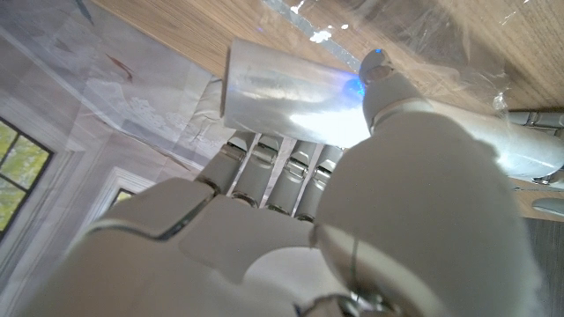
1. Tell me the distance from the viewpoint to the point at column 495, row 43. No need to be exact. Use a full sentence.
The distance between the lens and the point at column 495, row 43 is 19 cm.
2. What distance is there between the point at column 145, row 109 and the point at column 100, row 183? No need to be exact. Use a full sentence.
As the crow flies, the point at column 145, row 109 to the point at column 100, row 183 is 15 cm.
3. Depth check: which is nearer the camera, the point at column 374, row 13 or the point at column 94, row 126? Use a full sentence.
When the point at column 374, row 13 and the point at column 94, row 126 are compared by distance to the camera, the closer is the point at column 374, row 13.
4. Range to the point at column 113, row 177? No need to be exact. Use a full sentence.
The point at column 113, row 177 lies at roughly 37 cm from the camera.
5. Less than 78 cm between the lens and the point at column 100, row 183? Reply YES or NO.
YES.
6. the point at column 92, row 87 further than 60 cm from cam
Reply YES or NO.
NO.
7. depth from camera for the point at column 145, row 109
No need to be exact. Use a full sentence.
The point at column 145, row 109 has a depth from the camera of 40 cm.
